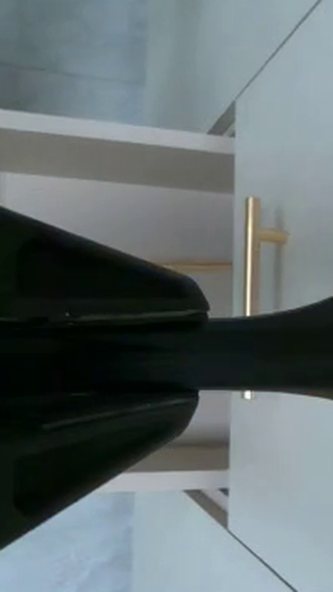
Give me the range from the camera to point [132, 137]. ~21.4 inches
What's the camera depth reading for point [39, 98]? ~43.0 inches
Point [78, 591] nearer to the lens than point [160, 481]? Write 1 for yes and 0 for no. 0
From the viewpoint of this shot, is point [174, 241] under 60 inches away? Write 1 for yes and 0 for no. 1
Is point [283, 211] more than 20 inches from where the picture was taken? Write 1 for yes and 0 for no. 0
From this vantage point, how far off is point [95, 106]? ~43.8 inches
